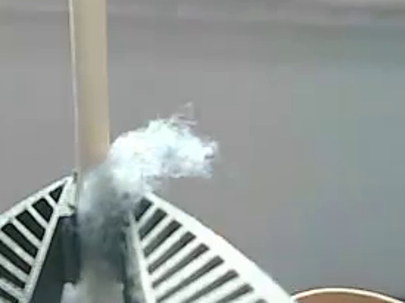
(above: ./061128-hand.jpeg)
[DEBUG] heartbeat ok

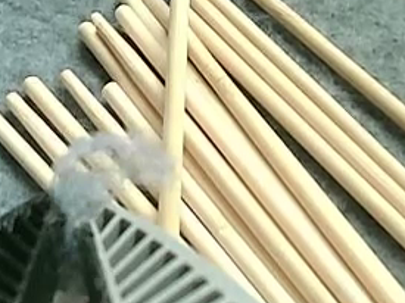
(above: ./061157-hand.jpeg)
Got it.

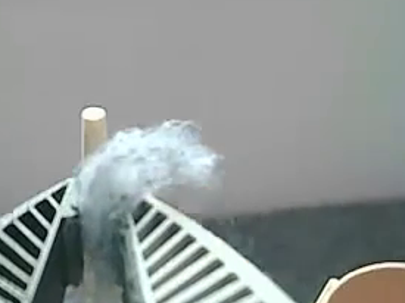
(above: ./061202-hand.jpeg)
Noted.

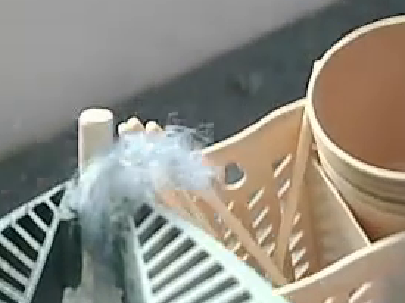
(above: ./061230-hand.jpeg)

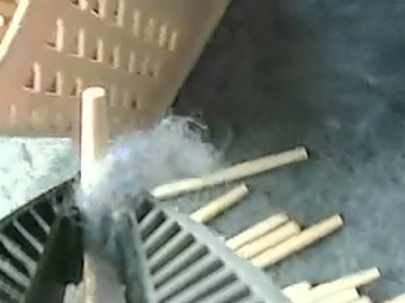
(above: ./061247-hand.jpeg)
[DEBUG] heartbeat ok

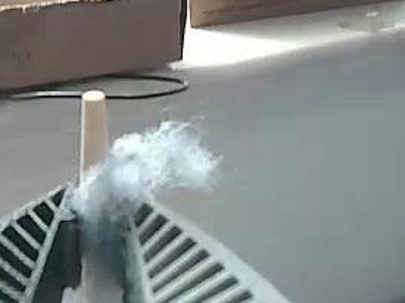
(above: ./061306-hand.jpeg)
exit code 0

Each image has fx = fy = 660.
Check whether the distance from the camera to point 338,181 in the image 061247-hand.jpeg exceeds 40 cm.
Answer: No
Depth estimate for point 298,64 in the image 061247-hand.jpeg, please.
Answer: Around 31.0 cm
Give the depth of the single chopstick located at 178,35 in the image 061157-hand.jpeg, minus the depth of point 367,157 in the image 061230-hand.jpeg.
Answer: -12.6 cm
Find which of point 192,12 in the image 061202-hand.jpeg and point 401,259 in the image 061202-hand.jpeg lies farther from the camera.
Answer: Point 401,259 in the image 061202-hand.jpeg
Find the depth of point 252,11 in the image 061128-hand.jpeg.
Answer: Around 43.8 cm
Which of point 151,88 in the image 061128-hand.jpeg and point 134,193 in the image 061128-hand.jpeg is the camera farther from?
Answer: Point 151,88 in the image 061128-hand.jpeg
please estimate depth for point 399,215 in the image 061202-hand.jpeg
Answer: Around 60.6 cm
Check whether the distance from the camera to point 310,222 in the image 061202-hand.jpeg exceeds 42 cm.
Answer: Yes
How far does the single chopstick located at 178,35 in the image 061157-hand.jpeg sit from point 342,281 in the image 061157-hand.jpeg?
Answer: Around 7.7 cm
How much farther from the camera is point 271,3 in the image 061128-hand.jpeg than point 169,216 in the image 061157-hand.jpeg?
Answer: 26.5 cm
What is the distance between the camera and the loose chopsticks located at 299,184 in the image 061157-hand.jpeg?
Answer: Around 18.6 cm
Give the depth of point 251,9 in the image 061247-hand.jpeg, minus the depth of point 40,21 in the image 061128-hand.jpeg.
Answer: -9.3 cm
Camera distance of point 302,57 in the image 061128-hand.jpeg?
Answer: Around 48.7 cm
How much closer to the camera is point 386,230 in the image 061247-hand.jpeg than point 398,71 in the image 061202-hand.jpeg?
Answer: 23.8 cm
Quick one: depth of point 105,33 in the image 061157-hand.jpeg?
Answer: Around 19.7 cm
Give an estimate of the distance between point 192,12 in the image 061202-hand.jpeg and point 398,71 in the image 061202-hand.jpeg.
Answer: Around 17.7 cm
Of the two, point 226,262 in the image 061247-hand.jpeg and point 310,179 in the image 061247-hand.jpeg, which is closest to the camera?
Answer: Point 226,262 in the image 061247-hand.jpeg
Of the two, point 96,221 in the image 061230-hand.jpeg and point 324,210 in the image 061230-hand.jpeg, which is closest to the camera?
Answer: Point 96,221 in the image 061230-hand.jpeg
